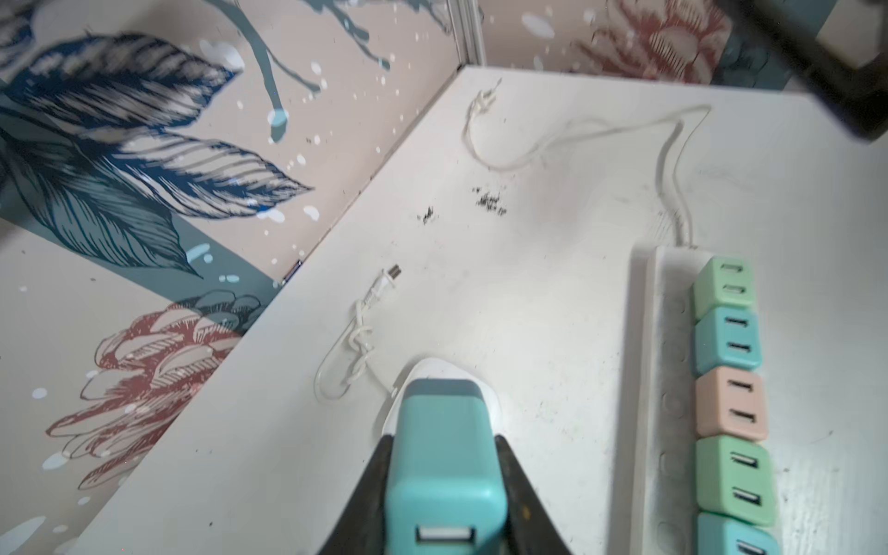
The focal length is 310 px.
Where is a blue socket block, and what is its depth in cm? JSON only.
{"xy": [726, 332], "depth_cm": 22.0}
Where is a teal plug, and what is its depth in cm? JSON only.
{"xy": [445, 488], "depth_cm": 6.5}
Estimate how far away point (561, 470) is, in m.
0.27
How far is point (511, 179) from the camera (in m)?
0.45
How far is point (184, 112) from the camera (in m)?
0.35
